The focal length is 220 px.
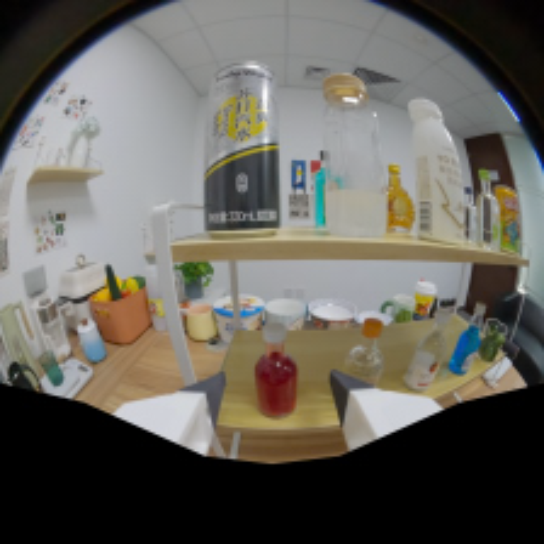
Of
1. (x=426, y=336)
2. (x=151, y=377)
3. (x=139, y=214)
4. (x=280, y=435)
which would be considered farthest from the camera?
(x=139, y=214)

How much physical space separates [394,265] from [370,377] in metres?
2.170

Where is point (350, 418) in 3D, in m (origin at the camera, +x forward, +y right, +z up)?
(0.082, 0.039, -0.073)

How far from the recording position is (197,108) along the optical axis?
63.65 inches

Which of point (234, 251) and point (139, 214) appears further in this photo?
point (139, 214)

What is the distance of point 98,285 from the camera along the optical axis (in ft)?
1.786

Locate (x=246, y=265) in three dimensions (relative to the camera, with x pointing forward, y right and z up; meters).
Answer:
(2.015, -0.245, 0.072)

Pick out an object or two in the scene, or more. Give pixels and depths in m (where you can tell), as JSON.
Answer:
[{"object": "blue bottle", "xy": [465, 346]}, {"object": "wooden lid", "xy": [346, 86]}, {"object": "small clear flask", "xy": [363, 358]}, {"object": "white bottle", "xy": [435, 171], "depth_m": 0.119}, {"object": "wooden counter", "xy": [146, 365], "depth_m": 0.445}, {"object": "large yellow-and-black can", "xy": [241, 151], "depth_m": 0.114}]

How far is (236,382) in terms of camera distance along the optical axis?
0.740 feet

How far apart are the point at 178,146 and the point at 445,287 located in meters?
3.290

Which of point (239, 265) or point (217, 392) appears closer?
point (217, 392)

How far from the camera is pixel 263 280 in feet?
6.706

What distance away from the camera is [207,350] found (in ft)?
1.769

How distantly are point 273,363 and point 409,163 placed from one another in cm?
246.0

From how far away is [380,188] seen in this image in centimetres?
12.8

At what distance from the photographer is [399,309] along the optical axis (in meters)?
0.592

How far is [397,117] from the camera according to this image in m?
1.547

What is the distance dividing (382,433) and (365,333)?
12.0 cm
